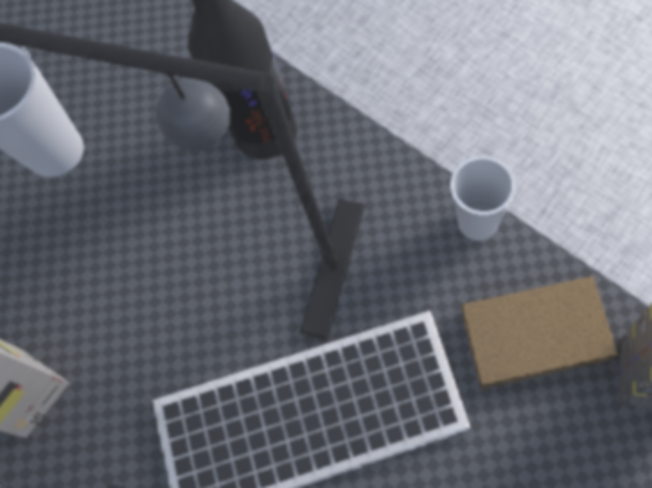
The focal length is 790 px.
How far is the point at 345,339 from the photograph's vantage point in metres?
0.838

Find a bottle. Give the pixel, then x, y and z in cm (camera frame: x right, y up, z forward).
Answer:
[232, 45], at (-8.4, 18.6, 75.3)

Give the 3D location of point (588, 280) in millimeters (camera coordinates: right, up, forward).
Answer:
(281, -40, 812)

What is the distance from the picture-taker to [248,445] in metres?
0.814

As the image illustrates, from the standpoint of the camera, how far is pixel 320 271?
87.1 centimetres

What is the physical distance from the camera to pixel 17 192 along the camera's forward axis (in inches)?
38.15

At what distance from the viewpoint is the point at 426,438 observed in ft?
2.594

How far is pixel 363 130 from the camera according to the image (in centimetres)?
94.1

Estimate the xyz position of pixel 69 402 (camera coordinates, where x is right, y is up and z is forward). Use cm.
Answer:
(-26.3, -16.6, 87.0)

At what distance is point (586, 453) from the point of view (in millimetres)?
776

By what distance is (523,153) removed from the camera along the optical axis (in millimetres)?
1673

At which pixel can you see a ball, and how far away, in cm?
(193, 115), 58.5 cm
